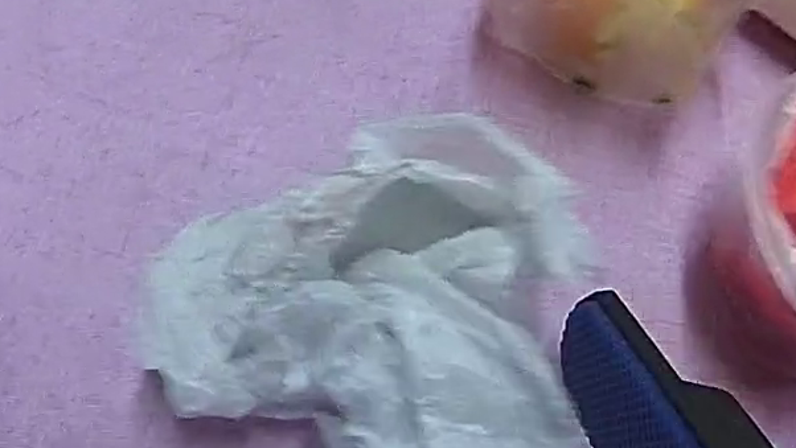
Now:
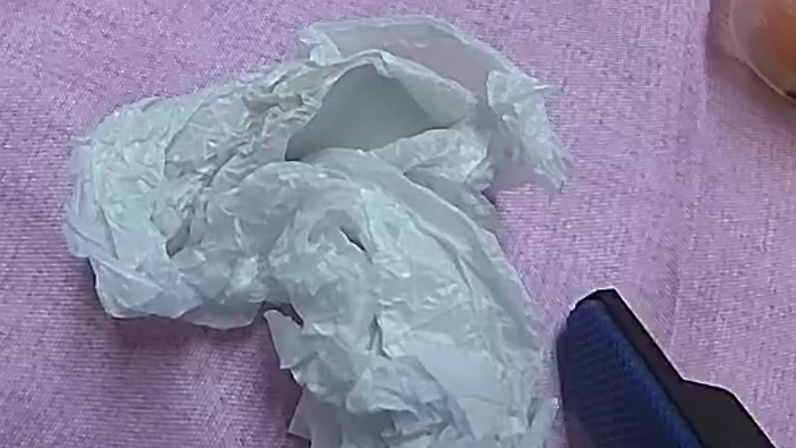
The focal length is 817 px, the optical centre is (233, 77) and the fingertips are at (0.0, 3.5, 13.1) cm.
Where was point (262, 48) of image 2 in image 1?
[29, 68]
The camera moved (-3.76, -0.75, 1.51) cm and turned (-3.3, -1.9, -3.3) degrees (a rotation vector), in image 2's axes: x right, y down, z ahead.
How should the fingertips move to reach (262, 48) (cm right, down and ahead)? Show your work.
Same point in image 1: (29, 68)
Lens distortion: small
Corrected for the turn = (29, 68) rotated by (3.3, 1.9, 3.3) degrees = (59, 10)
Parallax in x = 59 - 262 = -203 px
Pixels from centre = 59 - 233 = -174 px
Depth = (focal length * move right - pixels from centre * move ahead) / parallax = (817 * (-3.76) - (-174) * 1.51) / (-203) = (-3071.92 - (-262.74)) / (-203) = -2809.18 / (-203) = 13.8 cm
Right of the camera = (x - centre x) * depth / focal length = (262 - 233) * 13.8 / 817 = 0.5 cm
Down from the camera = (y - centre y) * depth / focal length = (48 - 77) * 13.8 / 817 = -0.5 cm
From the fingertips = (right, down, depth) - fingertips = (0.5, -0.5, 13.8) - (0.0, 3.5, 13.1) = (0.5, -4.0, 0.7) cm
Would closing now pinch that exact spot? no
